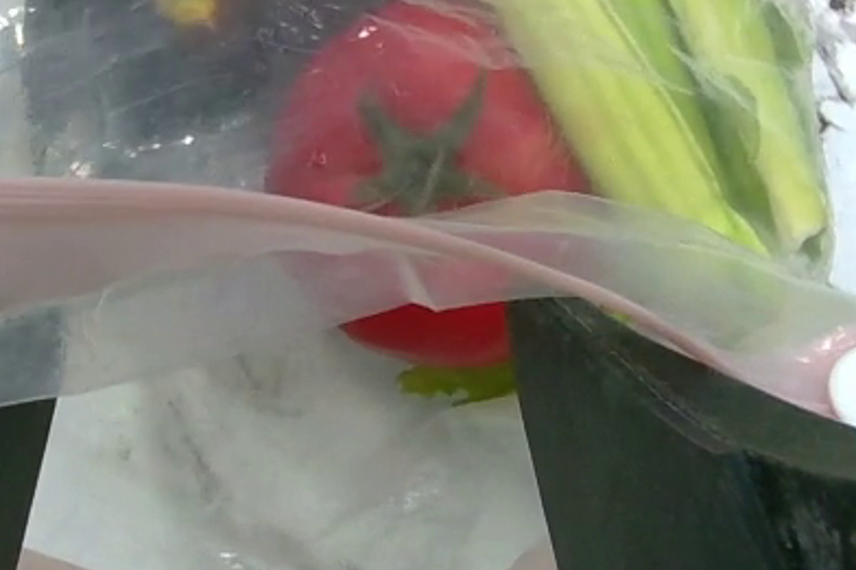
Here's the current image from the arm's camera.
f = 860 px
Could you work out how far sideways the hand must move to line up with the red fake food? -> right 2.6 centimeters
Looking down the gripper's axis, how far ahead of the tips is the red fake food? -> 4.3 centimeters
